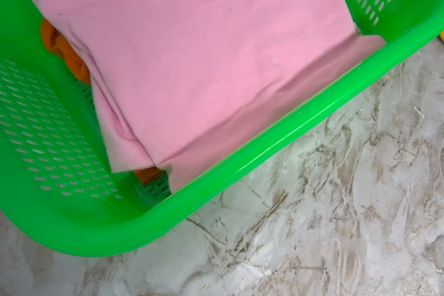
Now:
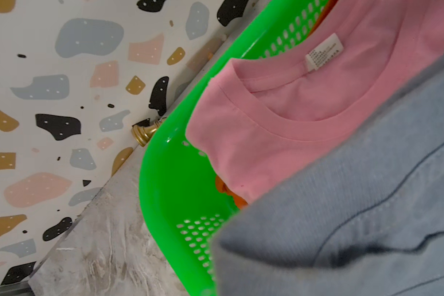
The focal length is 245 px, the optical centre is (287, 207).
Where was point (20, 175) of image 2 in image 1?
out of view
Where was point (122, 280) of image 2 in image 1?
out of view
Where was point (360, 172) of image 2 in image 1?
moved
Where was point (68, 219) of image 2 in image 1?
out of view
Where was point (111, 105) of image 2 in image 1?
out of view
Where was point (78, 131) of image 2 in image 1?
out of view
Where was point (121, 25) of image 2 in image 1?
out of view
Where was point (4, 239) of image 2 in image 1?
out of view
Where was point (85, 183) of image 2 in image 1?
out of view
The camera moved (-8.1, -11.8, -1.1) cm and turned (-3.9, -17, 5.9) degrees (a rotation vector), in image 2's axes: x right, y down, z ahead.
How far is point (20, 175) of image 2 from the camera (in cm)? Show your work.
Match in image 1: out of view, so can't triangulate
Estimated depth ≈ 28.6 cm
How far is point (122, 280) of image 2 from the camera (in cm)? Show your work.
Match in image 1: out of view, so can't triangulate
Estimated depth ≈ 34.5 cm
